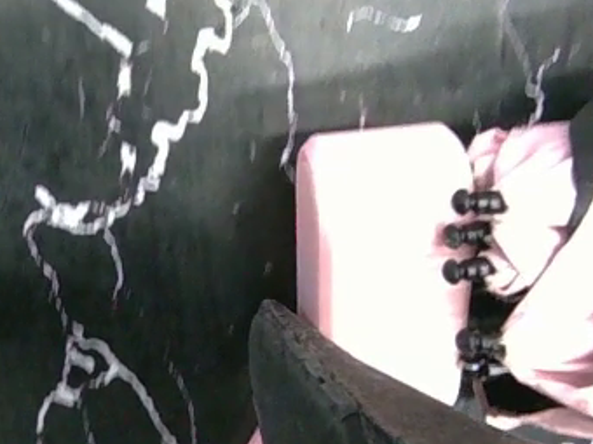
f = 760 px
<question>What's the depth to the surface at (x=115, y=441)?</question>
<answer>15.5 centimeters.</answer>
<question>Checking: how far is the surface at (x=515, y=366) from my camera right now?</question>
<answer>Its depth is about 13.0 centimeters.</answer>
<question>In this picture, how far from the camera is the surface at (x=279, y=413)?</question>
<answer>I'd estimate 12.8 centimeters.</answer>
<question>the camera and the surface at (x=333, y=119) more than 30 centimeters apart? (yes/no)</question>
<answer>no</answer>
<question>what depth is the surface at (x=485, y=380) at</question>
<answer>Around 13.8 centimeters.</answer>
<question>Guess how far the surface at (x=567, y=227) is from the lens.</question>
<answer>Close to 12.5 centimeters.</answer>
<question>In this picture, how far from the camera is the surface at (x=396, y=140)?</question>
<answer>Approximately 13.6 centimeters.</answer>
